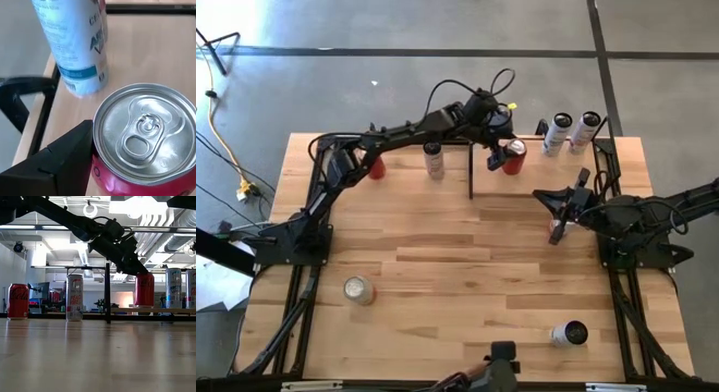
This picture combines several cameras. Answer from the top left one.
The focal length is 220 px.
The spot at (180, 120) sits four inches from the camera.
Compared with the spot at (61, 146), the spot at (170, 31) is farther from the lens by nine inches.
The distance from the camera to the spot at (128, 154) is four inches.
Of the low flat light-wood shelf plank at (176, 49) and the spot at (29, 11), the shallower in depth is the low flat light-wood shelf plank at (176, 49).
